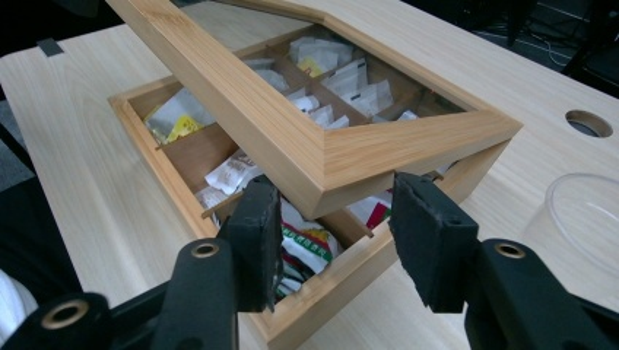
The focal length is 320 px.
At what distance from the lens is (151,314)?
0.061 m

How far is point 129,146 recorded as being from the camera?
1.054ft

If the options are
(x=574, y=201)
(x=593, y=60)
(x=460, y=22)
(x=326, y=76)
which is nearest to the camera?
(x=574, y=201)

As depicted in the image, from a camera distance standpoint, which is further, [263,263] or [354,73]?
[354,73]

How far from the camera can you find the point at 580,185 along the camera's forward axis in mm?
198

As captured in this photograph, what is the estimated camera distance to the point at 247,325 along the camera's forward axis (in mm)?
218

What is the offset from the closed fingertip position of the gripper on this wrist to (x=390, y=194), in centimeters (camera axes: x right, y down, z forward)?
(4.4, 0.6, 9.2)

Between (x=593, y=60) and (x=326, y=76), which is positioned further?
(x=593, y=60)

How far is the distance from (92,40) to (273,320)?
1.609 feet

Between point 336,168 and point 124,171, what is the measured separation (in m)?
0.275

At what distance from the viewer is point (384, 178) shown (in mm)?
113

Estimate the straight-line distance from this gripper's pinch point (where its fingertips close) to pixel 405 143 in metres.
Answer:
0.049

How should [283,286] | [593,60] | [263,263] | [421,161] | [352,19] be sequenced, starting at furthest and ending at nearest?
1. [593,60]
2. [352,19]
3. [283,286]
4. [421,161]
5. [263,263]

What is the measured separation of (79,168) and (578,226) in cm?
41.1

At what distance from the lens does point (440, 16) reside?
1616 millimetres

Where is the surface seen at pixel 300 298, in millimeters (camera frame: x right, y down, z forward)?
(-4, 62, 159)

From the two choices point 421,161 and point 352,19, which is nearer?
point 421,161

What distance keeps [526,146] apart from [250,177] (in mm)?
308

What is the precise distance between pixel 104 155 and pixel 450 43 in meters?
0.492

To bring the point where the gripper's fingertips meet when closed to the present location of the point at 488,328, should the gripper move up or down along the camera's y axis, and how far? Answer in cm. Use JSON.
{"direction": "down", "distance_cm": 2.4}

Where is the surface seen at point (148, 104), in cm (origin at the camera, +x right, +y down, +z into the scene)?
(-13.6, -6.0, 26.8)

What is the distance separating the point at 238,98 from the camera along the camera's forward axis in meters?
0.115

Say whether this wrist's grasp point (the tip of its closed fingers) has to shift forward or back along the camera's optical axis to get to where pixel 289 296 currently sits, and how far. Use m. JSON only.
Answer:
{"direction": "forward", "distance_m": 0.047}

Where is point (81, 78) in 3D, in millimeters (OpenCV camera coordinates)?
(-283, -120, 390)

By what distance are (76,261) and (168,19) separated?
0.196 meters

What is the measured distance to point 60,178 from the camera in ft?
0.960

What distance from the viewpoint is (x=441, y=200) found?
0.081 meters
